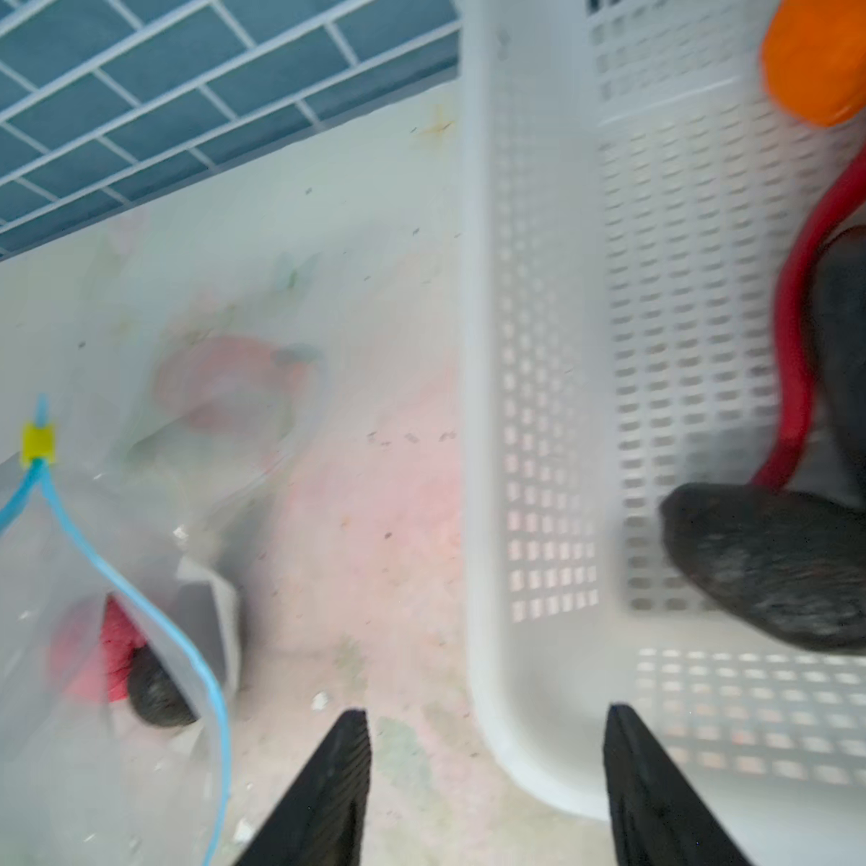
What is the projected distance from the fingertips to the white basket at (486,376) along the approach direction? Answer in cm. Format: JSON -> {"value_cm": 11.2}
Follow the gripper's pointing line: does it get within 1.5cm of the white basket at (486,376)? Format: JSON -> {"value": false}
